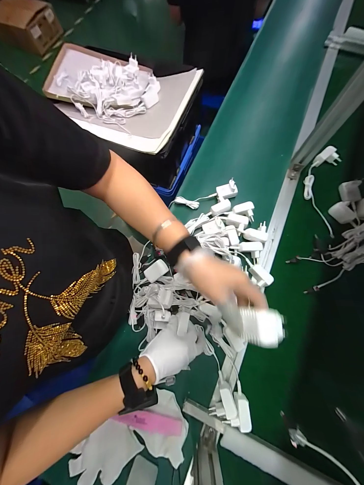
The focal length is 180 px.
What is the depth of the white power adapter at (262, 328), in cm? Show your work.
Opposite edges: (240, 336), (285, 336)
Actual span ≈ 5.8 cm
Span in pixels = 285 - 240 = 45 px
Distance = focal length * actual span / span in pixels = 180 * 5.8 / 45 = 23.2 cm
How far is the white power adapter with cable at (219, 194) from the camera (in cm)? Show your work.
Opposite edges: (170, 204), (235, 183)
Actual span ≈ 20.9 cm
Span in pixels = sqrt((235 - 170)^2 + (204 - 183)^2) = 68 px
Distance = focal length * actual span / span in pixels = 180 * 20.9 / 68 = 55.3 cm
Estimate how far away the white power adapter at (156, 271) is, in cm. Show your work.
Opposite edges: (146, 278), (166, 263)
Actual span ≈ 6.6 cm
Span in pixels = sqrt((166 - 146)^2 + (278 - 263)^2) = 25 px
Distance = focal length * actual span / span in pixels = 180 * 6.6 / 25 = 47.5 cm
